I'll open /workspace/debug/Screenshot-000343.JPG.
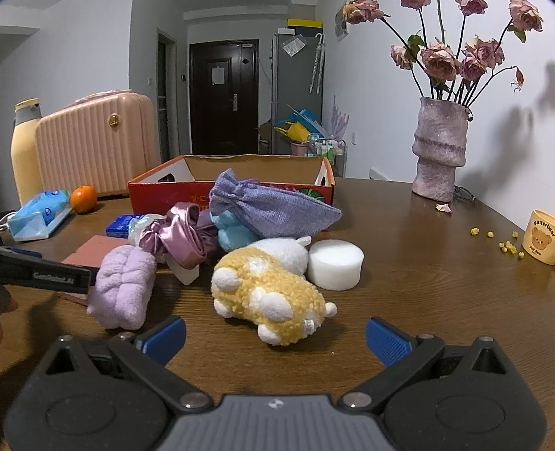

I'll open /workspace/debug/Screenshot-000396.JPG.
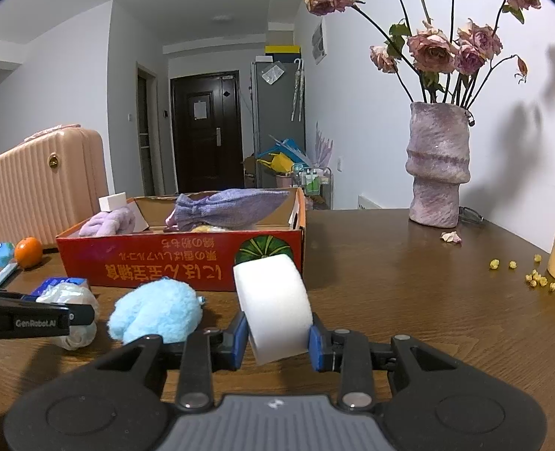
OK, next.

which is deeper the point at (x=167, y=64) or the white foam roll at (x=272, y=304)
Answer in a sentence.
Of the point at (x=167, y=64) and the white foam roll at (x=272, y=304), the one sitting further away is the point at (x=167, y=64).

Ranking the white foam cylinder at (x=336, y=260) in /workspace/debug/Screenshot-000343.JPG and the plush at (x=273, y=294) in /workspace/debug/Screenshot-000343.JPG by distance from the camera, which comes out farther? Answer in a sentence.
Comparing the white foam cylinder at (x=336, y=260) in /workspace/debug/Screenshot-000343.JPG with the plush at (x=273, y=294) in /workspace/debug/Screenshot-000343.JPG, the object at greater depth is the white foam cylinder.

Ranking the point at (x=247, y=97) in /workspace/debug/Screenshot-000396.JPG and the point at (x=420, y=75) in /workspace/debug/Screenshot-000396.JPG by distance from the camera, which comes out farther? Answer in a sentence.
Checking the point at (x=247, y=97) in /workspace/debug/Screenshot-000396.JPG against the point at (x=420, y=75) in /workspace/debug/Screenshot-000396.JPG, the farther from the camera turns out to be the point at (x=247, y=97) in /workspace/debug/Screenshot-000396.JPG.

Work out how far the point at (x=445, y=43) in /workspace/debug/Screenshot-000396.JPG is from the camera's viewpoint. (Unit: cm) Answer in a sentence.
The point at (x=445, y=43) in /workspace/debug/Screenshot-000396.JPG is at a depth of 25.5 centimeters.

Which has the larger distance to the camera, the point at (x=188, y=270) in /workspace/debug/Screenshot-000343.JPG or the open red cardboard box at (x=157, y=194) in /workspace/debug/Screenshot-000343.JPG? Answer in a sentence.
Checking the point at (x=188, y=270) in /workspace/debug/Screenshot-000343.JPG against the open red cardboard box at (x=157, y=194) in /workspace/debug/Screenshot-000343.JPG, the farther from the camera turns out to be the open red cardboard box at (x=157, y=194) in /workspace/debug/Screenshot-000343.JPG.

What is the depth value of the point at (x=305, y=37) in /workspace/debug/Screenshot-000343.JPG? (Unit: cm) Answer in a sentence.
The range from the camera to the point at (x=305, y=37) in /workspace/debug/Screenshot-000343.JPG is 249.3 centimeters.

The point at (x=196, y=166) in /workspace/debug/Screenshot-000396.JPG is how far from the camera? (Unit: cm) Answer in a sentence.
The point at (x=196, y=166) in /workspace/debug/Screenshot-000396.JPG sits 450.2 centimeters from the camera.

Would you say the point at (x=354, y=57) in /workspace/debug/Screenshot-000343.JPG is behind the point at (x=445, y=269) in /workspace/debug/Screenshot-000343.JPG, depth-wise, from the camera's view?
Yes.

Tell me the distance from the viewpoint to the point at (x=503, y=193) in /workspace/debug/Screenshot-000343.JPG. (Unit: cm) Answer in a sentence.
The distance between the lens and the point at (x=503, y=193) in /workspace/debug/Screenshot-000343.JPG is 53.7 centimeters.

